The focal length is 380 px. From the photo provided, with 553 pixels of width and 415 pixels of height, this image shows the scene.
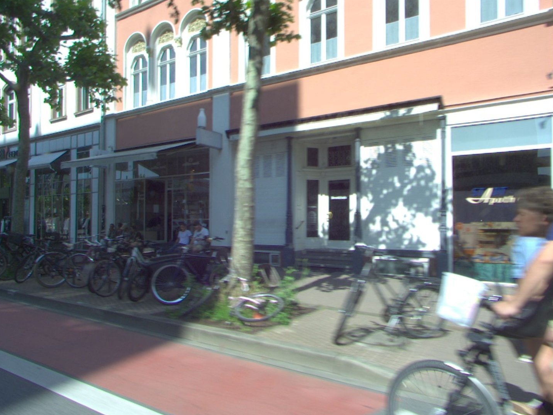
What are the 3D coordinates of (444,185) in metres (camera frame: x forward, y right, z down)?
(9.07, 4.05, -0.50)

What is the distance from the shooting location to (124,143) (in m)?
15.5

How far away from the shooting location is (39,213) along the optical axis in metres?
19.0

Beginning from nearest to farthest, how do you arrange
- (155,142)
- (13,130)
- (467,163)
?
(467,163), (155,142), (13,130)

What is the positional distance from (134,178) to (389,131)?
9.94 meters

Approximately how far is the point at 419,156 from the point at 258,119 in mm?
5311

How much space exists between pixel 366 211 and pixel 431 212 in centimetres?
165

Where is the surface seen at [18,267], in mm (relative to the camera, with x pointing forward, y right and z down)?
(8397, -5718, 1281)

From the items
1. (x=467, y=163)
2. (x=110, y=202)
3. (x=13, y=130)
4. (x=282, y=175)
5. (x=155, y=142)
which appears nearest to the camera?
(x=467, y=163)

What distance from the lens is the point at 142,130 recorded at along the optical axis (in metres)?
14.9

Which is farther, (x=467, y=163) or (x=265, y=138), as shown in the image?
(x=265, y=138)

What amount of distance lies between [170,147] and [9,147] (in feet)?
42.3

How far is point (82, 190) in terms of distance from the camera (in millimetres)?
18164

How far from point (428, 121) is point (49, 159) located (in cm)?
1617

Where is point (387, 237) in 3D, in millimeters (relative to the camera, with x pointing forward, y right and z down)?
(9989, 2930, 753)

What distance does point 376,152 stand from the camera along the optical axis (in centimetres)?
1016

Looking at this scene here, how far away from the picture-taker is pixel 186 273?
6.54 m

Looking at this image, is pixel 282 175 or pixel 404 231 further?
pixel 282 175

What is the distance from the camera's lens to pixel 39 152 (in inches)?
733

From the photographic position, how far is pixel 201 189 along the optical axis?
20.5 metres

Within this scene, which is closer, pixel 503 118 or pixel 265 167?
pixel 503 118

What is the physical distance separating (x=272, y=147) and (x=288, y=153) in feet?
2.62

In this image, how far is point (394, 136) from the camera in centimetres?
994
